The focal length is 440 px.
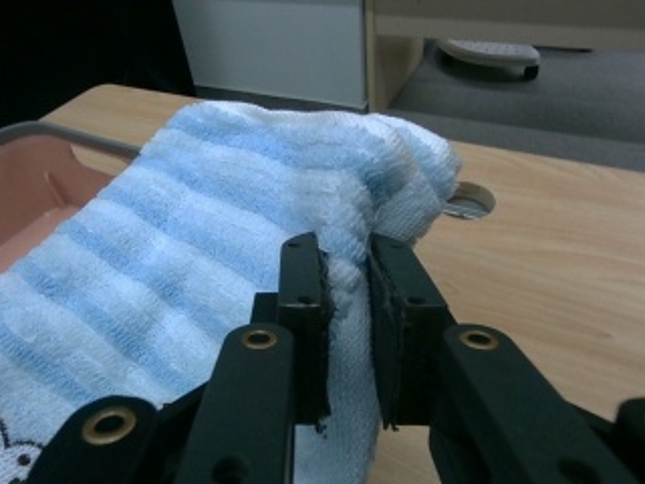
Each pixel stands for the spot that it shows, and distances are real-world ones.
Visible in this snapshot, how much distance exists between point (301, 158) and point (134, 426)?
89 millimetres

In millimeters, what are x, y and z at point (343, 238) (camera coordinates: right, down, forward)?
(5, -1, 98)

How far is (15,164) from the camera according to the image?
1.220 feet

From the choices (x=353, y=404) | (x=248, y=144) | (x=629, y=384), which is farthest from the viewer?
(x=629, y=384)

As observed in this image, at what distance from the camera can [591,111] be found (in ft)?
4.856

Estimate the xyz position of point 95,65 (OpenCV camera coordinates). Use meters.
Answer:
(-0.780, -0.607, 1.463)

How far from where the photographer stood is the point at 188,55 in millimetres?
1566

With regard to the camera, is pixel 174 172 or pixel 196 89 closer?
pixel 174 172

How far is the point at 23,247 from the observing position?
1.240 ft

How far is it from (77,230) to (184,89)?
1539mm

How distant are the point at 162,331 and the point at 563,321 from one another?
0.867 ft

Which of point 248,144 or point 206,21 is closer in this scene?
point 248,144

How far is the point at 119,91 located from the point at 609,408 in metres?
0.646

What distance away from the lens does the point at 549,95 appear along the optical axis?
1.574 meters

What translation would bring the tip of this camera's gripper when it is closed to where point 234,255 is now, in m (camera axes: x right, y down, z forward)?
(-0.027, -0.003, 0.000)

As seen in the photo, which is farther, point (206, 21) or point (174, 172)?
point (206, 21)

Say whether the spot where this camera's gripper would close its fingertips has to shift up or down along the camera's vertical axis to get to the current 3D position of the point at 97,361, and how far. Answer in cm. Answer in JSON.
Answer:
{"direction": "down", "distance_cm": 2.0}

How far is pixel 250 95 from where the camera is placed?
161.2cm

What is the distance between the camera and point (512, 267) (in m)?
0.318

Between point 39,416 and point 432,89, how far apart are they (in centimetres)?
178.2

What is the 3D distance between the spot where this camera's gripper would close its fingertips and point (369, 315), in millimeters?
22

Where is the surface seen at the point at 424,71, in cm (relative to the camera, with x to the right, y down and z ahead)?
(41.4, -69.7, 180.6)

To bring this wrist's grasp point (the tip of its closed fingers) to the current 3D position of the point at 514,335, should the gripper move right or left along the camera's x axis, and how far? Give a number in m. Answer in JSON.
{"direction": "right", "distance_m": 0.116}

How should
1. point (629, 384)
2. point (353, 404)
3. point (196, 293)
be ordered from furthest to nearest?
point (629, 384) > point (196, 293) > point (353, 404)

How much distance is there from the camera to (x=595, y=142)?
1.363 meters

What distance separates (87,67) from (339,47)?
85.9 centimetres

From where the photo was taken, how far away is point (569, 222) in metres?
0.344
